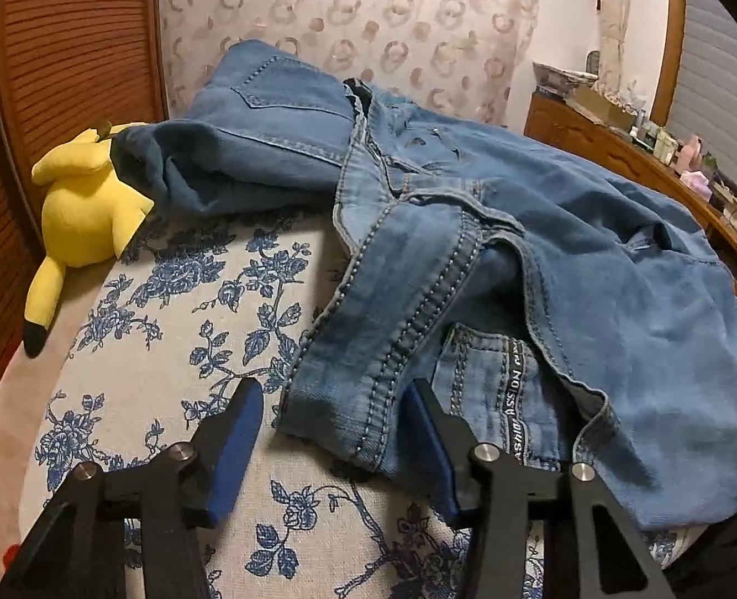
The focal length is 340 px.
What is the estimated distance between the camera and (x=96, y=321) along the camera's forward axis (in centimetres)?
14.5

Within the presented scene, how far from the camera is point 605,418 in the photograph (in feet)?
0.345

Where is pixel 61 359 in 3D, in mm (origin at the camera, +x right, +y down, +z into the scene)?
(-465, 91, 360)

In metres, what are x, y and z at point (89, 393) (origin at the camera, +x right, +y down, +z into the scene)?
(-0.130, 0.044, 0.117)

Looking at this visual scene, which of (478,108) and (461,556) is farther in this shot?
(478,108)

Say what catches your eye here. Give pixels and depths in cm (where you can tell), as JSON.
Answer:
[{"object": "blue-flowered cover", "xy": [175, 320], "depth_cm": 15.6}, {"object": "slatted wooden wardrobe", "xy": [65, 44]}, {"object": "yellow plush toy", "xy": [83, 209], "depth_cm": 37.8}]

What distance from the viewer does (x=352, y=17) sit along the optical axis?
1.555 m

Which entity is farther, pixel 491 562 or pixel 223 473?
pixel 223 473

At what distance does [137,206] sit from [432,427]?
0.551 metres

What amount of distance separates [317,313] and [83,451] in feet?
0.437

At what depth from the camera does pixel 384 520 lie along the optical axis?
4.12 inches

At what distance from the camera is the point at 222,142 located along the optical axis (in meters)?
0.171

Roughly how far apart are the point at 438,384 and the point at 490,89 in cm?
246.8

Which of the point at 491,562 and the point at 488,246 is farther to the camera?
the point at 488,246

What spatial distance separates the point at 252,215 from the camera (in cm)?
22.7

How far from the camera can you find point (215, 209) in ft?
0.617

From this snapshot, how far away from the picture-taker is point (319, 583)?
85 mm

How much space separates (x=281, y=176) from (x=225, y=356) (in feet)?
0.370
